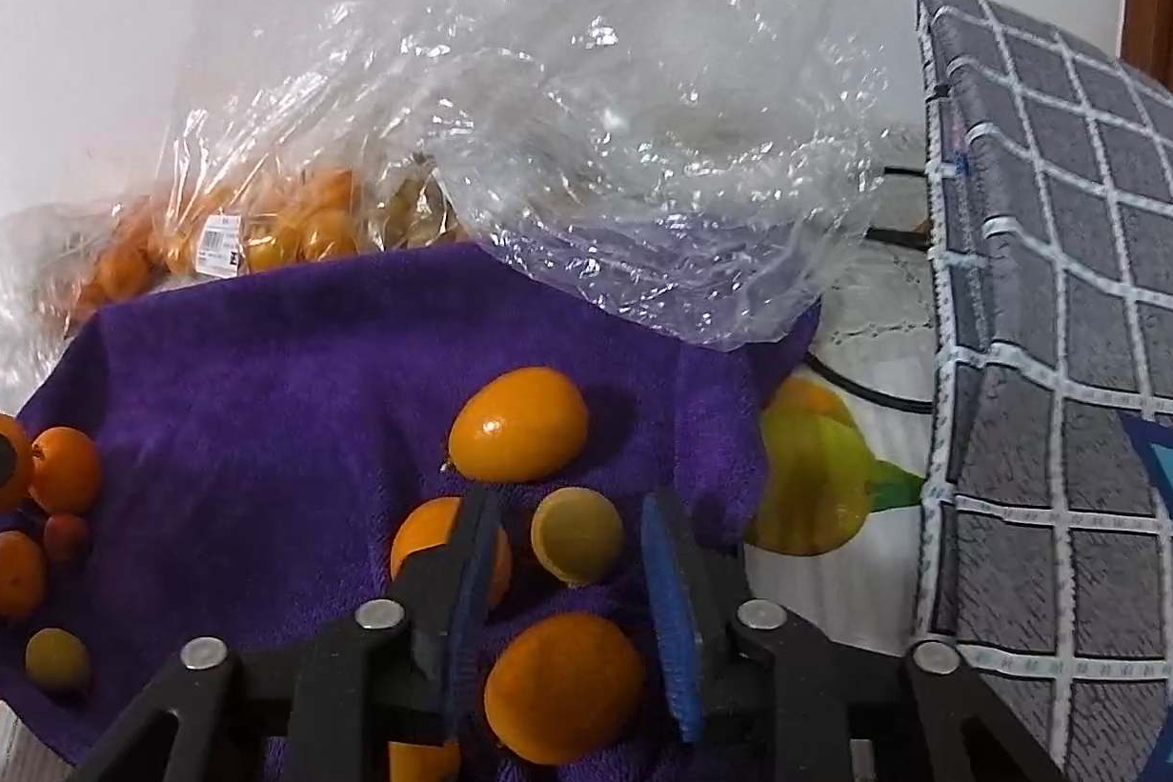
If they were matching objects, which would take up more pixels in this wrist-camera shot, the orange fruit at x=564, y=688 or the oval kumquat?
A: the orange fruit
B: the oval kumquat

A: the orange fruit

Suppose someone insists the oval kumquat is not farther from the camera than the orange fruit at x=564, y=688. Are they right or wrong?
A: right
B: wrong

B: wrong

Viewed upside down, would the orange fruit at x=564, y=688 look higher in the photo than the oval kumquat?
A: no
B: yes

B: yes

